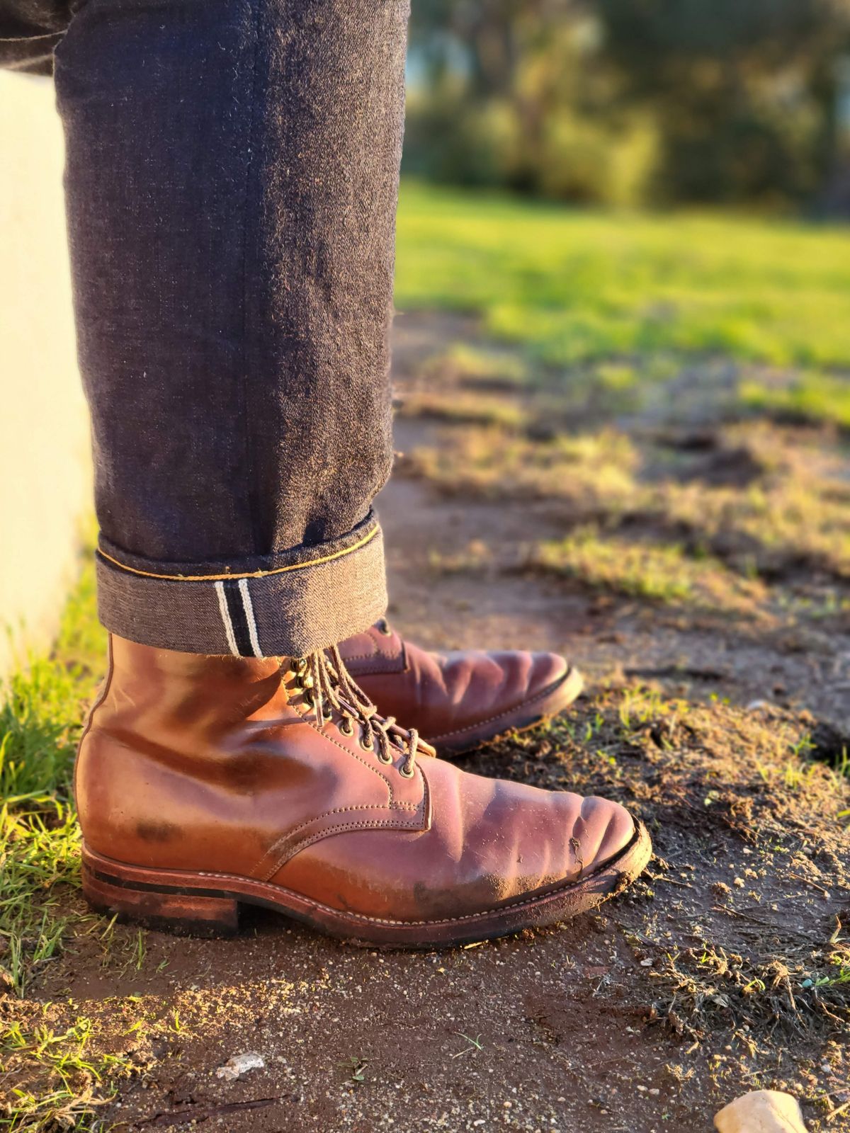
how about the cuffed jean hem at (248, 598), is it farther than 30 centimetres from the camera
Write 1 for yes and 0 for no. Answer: 1
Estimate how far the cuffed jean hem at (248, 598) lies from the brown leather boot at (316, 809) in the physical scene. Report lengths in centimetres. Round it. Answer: roughly 14 centimetres
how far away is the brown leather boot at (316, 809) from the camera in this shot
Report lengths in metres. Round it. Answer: Roughly 0.88 metres from the viewpoint.
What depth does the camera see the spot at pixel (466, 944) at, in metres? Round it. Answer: Maybe 0.89 metres.
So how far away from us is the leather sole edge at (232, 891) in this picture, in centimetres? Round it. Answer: Approximately 89 centimetres.
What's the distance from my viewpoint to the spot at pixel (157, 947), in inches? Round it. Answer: I'd estimate 35 inches.
